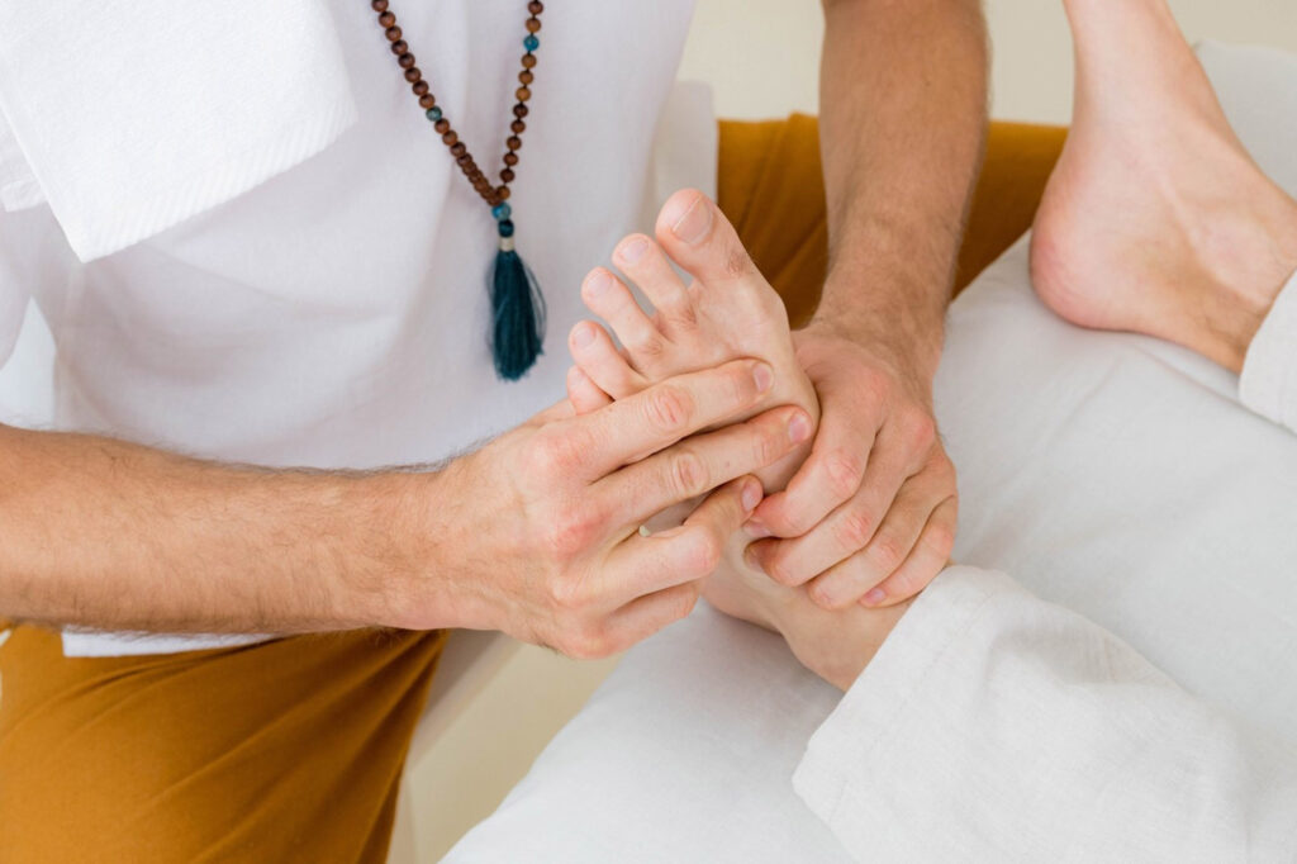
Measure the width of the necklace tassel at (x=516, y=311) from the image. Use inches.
0.9 inches
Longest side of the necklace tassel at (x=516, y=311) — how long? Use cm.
7.0 centimetres
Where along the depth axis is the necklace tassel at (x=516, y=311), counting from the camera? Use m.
0.838 metres
